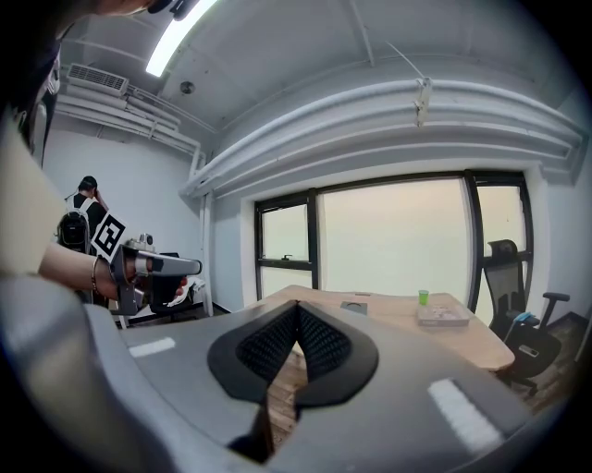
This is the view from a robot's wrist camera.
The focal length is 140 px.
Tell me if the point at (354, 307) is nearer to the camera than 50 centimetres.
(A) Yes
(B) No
B
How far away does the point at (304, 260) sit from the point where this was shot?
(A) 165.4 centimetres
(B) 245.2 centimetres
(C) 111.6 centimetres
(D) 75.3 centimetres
A
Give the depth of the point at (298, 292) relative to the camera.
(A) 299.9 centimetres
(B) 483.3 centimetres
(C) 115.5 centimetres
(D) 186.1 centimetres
C
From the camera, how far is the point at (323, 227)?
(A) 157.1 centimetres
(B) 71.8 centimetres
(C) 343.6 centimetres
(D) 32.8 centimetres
A
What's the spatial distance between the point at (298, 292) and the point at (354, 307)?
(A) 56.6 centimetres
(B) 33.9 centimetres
A
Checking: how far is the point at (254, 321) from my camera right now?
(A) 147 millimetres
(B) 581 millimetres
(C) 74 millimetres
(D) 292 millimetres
C
